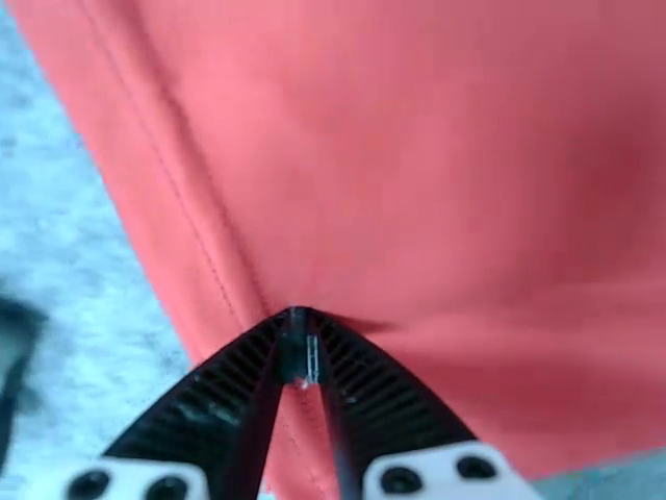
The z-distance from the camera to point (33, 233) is 10.4 centimetres.
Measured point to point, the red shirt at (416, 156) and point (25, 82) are 7.7 centimetres apart.
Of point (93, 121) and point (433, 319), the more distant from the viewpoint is point (433, 319).
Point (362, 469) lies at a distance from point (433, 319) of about 4.7 centimetres.
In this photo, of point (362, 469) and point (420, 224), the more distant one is point (420, 224).
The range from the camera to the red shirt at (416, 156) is 9.7 centimetres.
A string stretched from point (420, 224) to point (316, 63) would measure 4.0 centimetres.
